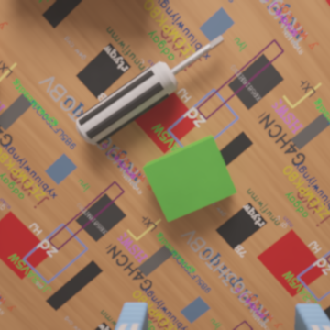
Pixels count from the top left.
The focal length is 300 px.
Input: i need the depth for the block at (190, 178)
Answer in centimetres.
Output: 20.8 cm
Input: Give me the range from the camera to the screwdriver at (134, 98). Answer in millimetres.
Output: 203 mm
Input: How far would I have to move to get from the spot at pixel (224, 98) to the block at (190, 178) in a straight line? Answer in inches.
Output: 2.5 in
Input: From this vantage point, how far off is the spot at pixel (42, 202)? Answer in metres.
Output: 0.244 m
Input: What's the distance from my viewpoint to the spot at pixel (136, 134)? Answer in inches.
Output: 9.0 in
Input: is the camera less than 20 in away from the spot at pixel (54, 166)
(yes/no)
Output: yes
